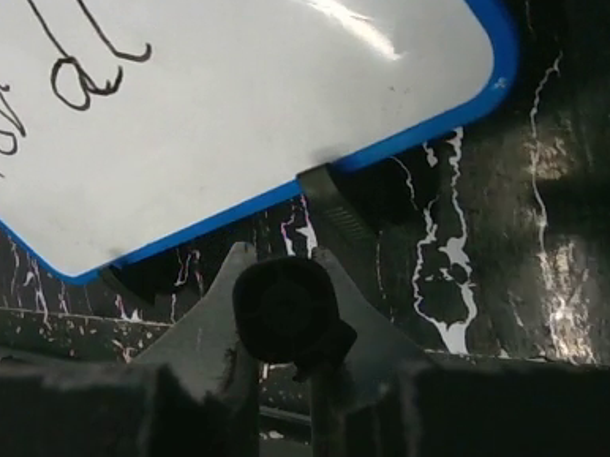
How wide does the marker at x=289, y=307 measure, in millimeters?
The marker at x=289, y=307: about 16 millimeters.

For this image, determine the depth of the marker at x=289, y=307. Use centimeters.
It's about 9.0 centimeters away.

